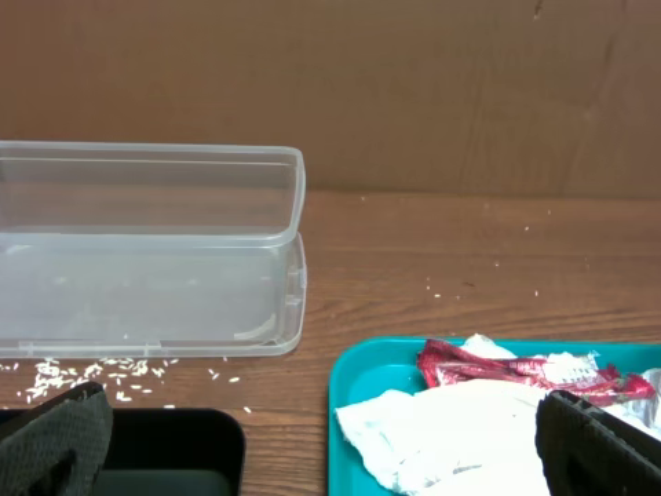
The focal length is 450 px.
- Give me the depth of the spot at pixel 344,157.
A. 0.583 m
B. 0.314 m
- A
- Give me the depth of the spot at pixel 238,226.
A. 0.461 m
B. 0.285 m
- A
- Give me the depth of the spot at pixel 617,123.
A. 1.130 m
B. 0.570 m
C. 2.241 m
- B
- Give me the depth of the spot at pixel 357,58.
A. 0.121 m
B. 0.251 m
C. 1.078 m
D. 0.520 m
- D
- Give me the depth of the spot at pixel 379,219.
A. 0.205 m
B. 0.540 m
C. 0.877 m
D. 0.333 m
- B
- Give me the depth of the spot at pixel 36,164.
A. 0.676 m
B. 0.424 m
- B
